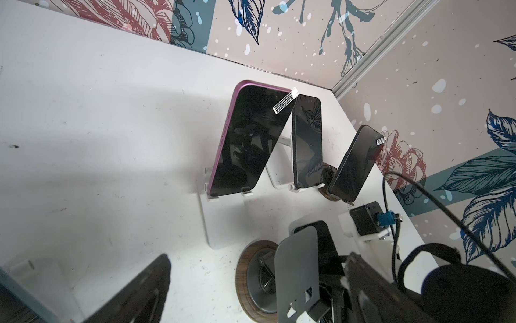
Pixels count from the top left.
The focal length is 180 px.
Should I tell a person facing the camera to turn to their left from the purple phone at (253, 126) to find the black phone at (359, 159)?
Yes.
From the camera's perspective, is 'to the right of the purple phone at (253, 126)' a wrong description of where the black phone at (359, 159) is?
No.
A helper must lay a rope straight from the camera to one object. Which requires the longest rope, the black phone at (359, 159) or the purple phone at (253, 126)?
The black phone.
Subtracting the camera distance of the purple phone at (253, 126) from that of the black phone at (359, 159), is the result negative or positive?
Positive.
